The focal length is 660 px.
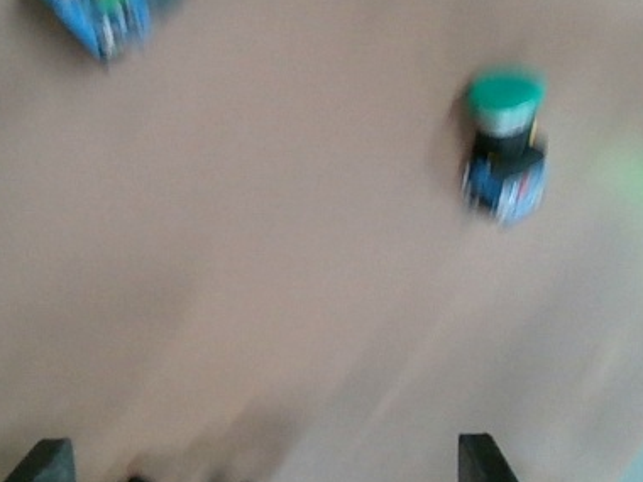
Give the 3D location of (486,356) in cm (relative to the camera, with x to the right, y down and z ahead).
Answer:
(11.3, 7.8, 45.4)

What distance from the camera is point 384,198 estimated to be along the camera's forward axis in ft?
1.102

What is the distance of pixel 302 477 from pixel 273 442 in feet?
0.143

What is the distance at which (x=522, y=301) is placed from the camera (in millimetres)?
451

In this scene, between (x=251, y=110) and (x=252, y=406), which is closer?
(x=251, y=110)

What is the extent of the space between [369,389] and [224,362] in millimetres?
111

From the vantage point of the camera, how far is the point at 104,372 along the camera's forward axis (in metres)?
0.286

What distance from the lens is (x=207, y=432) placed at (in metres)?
0.336

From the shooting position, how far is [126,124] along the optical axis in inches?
9.57

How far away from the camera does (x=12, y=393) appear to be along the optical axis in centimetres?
26.5

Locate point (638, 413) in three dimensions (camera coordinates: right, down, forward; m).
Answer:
(0.314, 0.171, 0.659)

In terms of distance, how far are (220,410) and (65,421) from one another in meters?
0.079

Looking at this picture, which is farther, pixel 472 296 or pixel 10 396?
pixel 472 296

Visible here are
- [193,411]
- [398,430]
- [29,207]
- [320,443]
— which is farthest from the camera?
[398,430]

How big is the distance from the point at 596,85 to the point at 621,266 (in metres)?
0.176

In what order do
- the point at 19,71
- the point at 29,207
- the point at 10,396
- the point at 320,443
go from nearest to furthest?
the point at 19,71 < the point at 29,207 < the point at 10,396 < the point at 320,443

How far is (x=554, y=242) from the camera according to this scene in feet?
1.456

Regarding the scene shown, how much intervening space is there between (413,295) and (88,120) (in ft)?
0.707

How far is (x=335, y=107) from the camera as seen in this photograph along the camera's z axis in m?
0.294

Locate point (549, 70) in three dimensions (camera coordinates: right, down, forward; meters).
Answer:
(0.128, -0.096, 0.366)

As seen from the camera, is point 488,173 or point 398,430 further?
point 398,430

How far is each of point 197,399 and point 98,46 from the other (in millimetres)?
185

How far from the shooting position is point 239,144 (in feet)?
0.902
